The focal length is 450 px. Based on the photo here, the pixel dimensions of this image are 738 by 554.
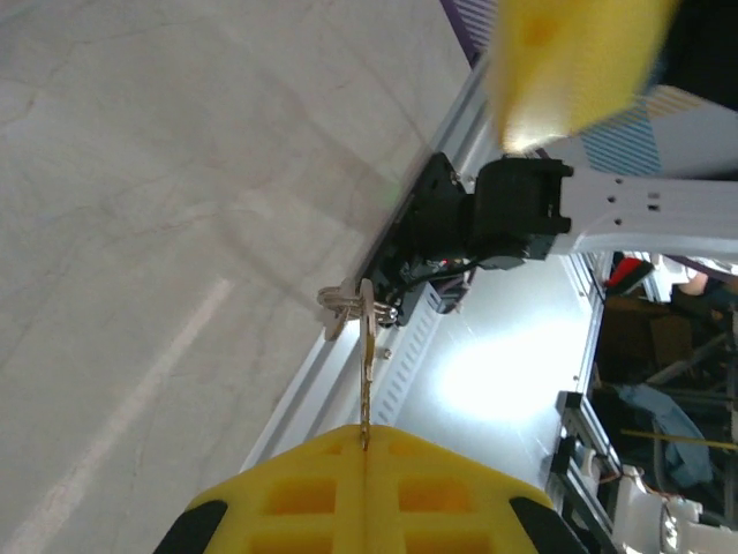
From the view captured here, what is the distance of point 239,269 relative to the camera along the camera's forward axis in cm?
32.2

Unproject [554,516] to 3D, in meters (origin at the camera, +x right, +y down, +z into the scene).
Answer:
(0.025, 0.031, 0.058)

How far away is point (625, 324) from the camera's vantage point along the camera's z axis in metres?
3.05

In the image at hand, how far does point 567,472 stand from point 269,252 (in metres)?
0.62

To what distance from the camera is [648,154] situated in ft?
2.06

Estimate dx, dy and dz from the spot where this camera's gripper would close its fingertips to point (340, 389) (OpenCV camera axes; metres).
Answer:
(-0.019, 0.059, 0.294)

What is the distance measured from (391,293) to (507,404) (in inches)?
11.54

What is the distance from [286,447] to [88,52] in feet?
0.95

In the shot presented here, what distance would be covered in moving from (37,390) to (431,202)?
34.4 cm

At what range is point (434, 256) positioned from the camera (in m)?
0.44

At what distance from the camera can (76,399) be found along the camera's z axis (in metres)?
0.24

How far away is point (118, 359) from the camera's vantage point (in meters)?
0.26

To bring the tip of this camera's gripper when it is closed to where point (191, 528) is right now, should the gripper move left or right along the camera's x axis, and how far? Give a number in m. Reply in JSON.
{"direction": "left", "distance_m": 0.022}

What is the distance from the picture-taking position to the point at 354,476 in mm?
69

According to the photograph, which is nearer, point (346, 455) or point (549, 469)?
point (346, 455)

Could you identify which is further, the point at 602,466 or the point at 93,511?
the point at 602,466

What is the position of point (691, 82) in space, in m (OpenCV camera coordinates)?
(0.090, -0.054, 0.123)

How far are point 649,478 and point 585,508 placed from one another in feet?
4.01

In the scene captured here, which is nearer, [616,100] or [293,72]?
[616,100]

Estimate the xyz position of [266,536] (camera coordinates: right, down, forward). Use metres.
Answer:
(-0.012, 0.033, 0.057)

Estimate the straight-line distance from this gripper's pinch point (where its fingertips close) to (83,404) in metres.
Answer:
0.22

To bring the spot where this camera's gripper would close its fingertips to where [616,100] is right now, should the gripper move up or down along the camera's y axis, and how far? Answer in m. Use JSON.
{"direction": "up", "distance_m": 0.078}

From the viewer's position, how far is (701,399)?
3.03 m

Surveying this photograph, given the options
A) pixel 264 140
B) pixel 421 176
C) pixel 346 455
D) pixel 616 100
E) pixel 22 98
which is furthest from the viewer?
pixel 421 176

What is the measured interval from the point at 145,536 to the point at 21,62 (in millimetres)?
272

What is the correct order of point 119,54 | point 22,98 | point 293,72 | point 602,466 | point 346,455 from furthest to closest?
point 602,466, point 293,72, point 119,54, point 22,98, point 346,455

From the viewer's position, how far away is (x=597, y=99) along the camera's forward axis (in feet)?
0.32
